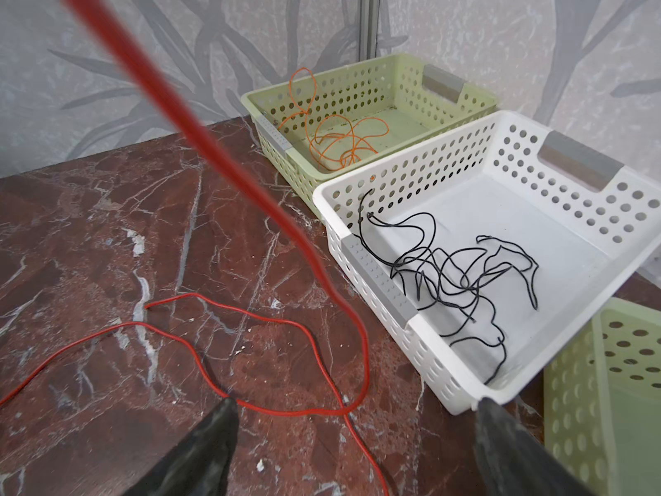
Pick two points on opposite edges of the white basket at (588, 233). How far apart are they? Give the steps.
True span ≈ 22.6 cm
Edge pixels: (440, 135), (582, 325)
Span in the image = √((582 − 440)² + (325 − 135)²) = 237 px
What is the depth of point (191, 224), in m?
0.344
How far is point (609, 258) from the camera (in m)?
0.314
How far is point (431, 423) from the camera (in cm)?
22.1
